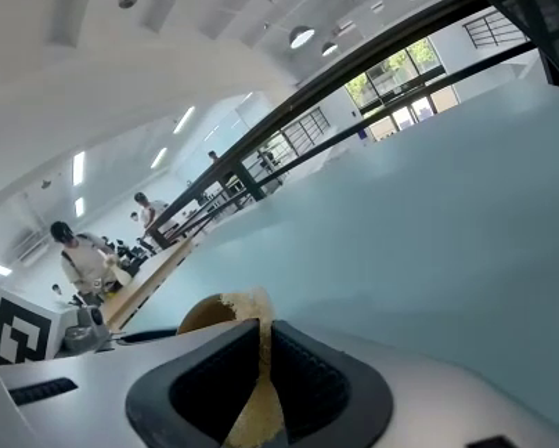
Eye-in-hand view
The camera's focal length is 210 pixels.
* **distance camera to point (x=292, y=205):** 57 cm.
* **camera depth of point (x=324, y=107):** 628 cm.
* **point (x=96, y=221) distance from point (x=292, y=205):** 591 cm.
